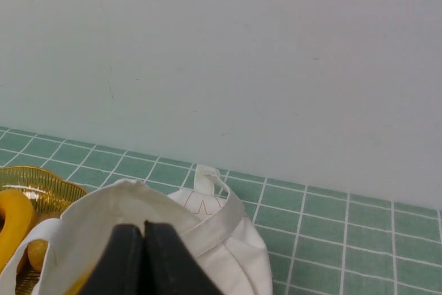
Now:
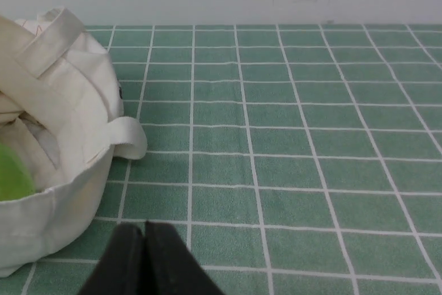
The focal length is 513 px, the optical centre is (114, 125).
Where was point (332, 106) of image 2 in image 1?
out of view
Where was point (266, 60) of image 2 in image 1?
[424, 257]
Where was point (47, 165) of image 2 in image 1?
out of view
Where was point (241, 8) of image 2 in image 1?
[402, 187]
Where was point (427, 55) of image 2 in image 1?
out of view
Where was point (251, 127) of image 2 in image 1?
out of view
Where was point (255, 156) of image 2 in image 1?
out of view
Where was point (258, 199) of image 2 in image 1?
out of view
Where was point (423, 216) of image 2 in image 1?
out of view
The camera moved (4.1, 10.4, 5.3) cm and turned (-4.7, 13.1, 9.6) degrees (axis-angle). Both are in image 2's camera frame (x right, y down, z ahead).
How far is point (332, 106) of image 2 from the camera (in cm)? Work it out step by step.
In image 1: out of view, so can't triangulate
Estimated depth: about 43.2 cm
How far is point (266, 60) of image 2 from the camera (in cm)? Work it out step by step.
In image 1: (424, 257)
Lens distortion: small
Without the rotation = (424, 257) rotated by (4.7, -13.1, -9.6) degrees = (290, 164)
Parallax in y = 164 - 60 = 104 px
Pixels from centre = 164 - 125 = 39 px
Depth = (focal length * move down - pixels from centre * move ahead) / parallax = (513 * 10.4 - 39 * 5.3) / 104 = (5335.2 - 206.7) / 104 = 5128.5 / 104 = 49.3 cm
